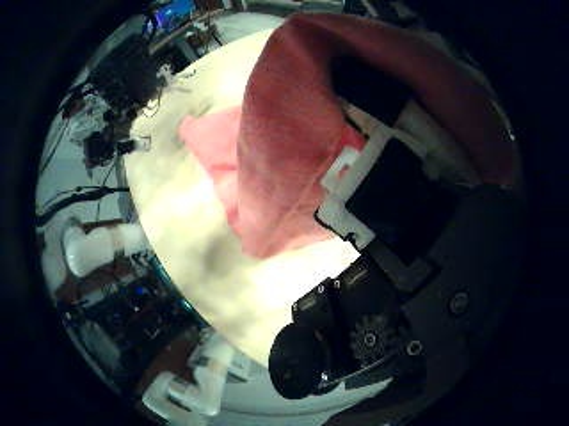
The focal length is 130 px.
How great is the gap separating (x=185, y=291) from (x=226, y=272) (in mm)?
169

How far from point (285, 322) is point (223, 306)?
0.164m

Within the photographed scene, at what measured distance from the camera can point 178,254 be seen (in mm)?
282

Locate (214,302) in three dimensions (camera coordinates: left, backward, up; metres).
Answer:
(0.172, -0.283, -0.244)

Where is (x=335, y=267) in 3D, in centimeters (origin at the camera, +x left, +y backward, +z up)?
(-11.8, -26.0, -12.3)

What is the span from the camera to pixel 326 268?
0.261 meters

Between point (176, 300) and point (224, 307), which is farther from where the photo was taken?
point (176, 300)

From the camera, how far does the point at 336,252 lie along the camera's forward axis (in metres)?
0.258

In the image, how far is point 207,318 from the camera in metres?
0.289

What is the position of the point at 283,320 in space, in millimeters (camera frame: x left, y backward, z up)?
(-9, -274, -278)

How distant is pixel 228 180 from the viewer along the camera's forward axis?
9.30 inches

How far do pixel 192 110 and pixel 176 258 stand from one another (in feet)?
1.278

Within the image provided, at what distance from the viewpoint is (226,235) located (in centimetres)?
27.0

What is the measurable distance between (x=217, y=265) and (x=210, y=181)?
18.8 cm

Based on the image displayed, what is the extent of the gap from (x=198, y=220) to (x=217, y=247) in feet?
0.245

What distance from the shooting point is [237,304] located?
0.279m

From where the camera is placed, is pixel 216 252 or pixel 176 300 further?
pixel 176 300

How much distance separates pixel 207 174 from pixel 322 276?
0.333m

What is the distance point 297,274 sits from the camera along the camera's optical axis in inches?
10.45

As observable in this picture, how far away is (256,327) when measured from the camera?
28.0 cm
